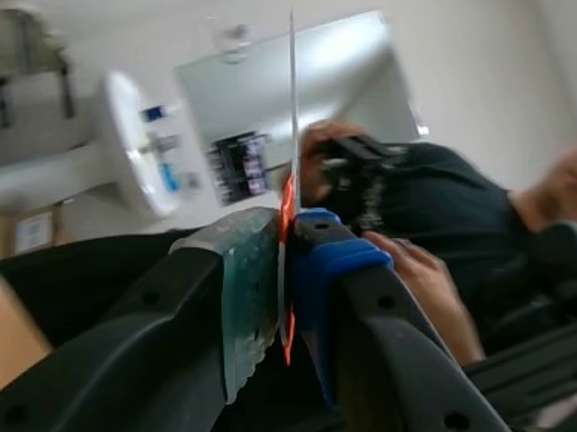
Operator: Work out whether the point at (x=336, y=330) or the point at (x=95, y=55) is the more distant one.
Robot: The point at (x=95, y=55).
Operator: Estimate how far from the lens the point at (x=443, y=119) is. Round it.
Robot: 2.4m.
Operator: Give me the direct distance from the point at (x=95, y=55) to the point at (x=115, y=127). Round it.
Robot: 0.5m.
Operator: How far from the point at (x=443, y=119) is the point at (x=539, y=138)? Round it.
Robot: 0.4m.
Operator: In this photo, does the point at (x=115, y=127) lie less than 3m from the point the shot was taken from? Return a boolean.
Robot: True
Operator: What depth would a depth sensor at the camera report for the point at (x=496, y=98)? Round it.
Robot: 2.4m.
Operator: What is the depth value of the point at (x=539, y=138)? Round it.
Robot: 2.4m.
